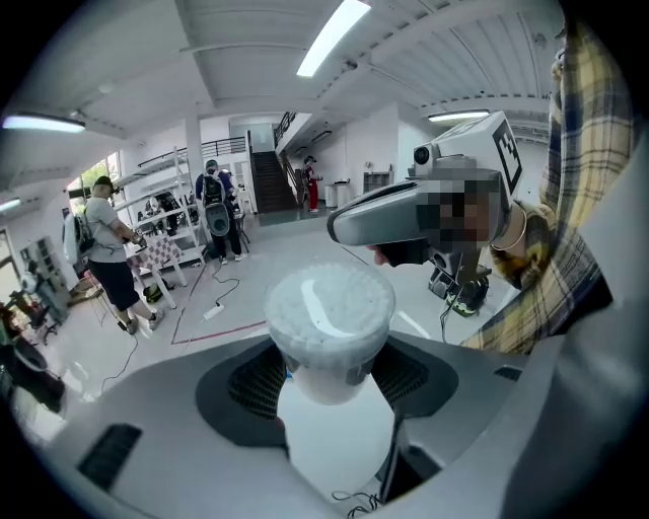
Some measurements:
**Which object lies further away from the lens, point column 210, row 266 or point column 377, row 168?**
point column 377, row 168

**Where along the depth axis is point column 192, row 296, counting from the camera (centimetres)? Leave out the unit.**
153

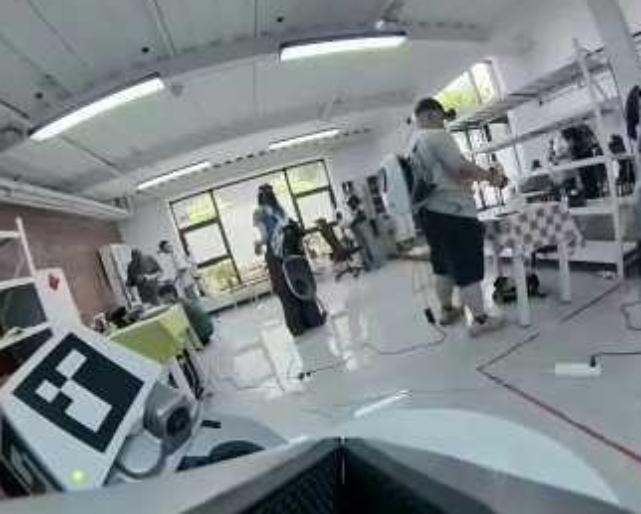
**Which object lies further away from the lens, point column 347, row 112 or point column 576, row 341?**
point column 347, row 112

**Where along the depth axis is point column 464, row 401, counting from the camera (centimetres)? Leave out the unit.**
127

